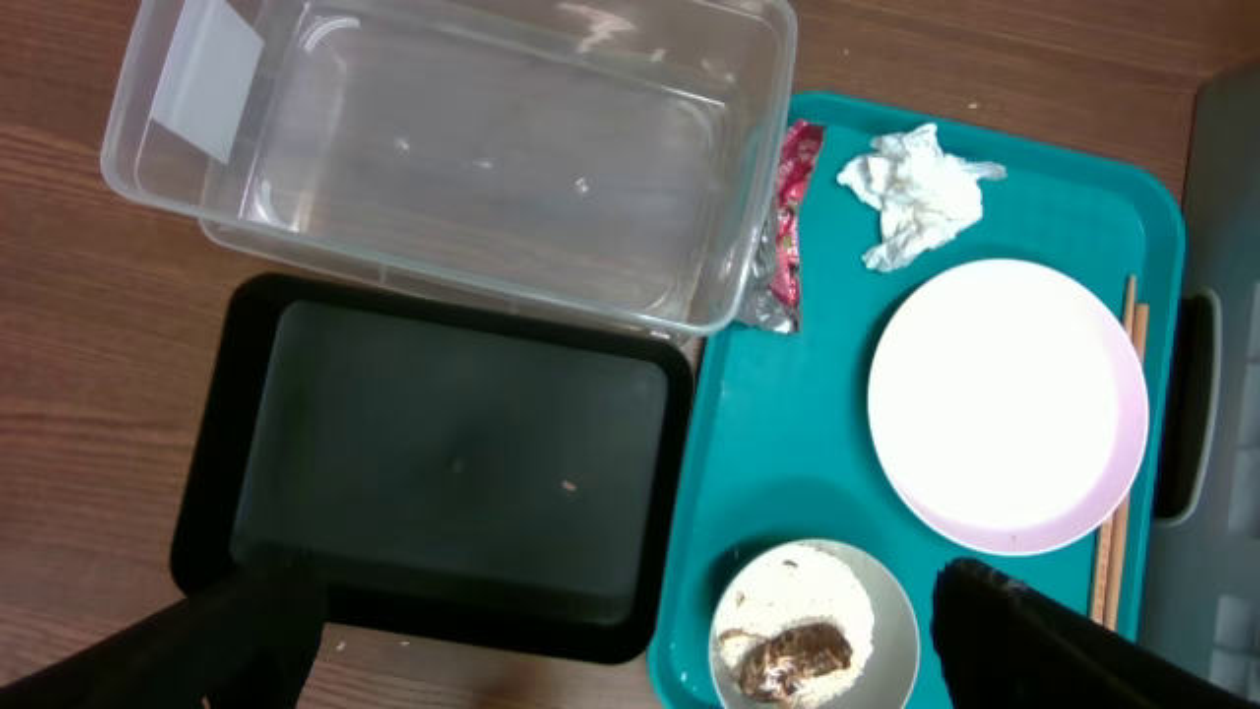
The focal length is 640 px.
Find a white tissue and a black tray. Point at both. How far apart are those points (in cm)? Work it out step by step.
White tissue: at (912, 180), depth: about 40.2 cm
Black tray: at (440, 444), depth: about 39.7 cm
Offset in the image plane: about 33.9 cm
Depth offset = 40.2 - 39.7 = 0.5 cm
Straight-line distance = sqrt(offset in the image plane^2 + depth offset^2) = sqrt(33.9^2 + 0.5^2) = 33.9 cm
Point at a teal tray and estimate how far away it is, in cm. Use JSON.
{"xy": [784, 481], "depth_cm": 41.1}
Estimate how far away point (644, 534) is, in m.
0.40
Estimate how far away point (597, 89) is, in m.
0.42
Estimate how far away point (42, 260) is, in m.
0.39
